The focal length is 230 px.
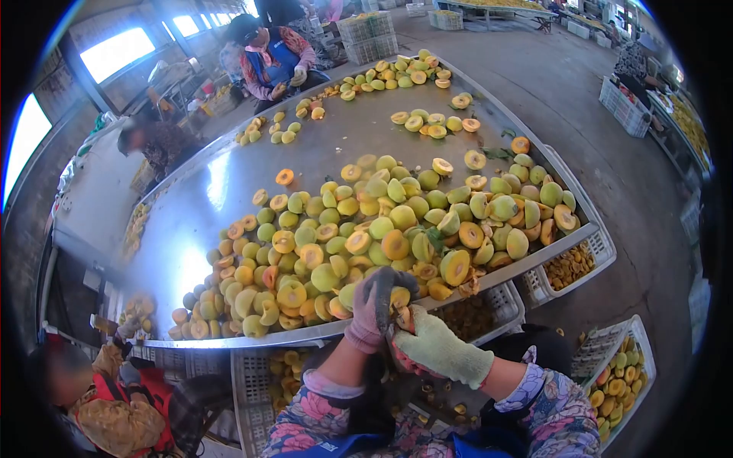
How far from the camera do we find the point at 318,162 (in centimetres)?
74.3

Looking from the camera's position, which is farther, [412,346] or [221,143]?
[221,143]

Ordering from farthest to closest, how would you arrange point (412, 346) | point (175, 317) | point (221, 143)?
point (221, 143) → point (175, 317) → point (412, 346)

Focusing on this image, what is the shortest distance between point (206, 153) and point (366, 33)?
1.961 metres

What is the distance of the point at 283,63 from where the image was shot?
1067mm

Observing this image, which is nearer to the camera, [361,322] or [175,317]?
[361,322]

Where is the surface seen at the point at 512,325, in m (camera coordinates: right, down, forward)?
(0.373, 0.242, 0.450)

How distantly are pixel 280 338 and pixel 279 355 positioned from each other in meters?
0.424

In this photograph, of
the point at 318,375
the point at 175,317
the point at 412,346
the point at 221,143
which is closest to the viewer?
the point at 412,346

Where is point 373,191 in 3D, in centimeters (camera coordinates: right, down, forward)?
(3.0, -8.3, 54.0)

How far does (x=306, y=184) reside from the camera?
704 mm

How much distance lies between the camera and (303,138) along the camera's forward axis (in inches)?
33.47

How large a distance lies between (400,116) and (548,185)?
1.640 ft

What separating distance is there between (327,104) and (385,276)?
912 mm

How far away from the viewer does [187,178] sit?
3.617ft

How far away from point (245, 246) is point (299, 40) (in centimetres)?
120.6

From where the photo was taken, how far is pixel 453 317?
699 millimetres

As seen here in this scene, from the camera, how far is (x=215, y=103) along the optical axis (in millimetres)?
2450

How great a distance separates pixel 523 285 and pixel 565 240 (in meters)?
0.330

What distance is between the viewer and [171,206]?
3.352 feet

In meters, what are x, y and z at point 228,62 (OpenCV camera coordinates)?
(-1.657, -2.061, 2.025)

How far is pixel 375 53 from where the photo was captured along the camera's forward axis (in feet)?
6.653

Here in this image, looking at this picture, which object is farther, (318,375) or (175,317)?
(175,317)
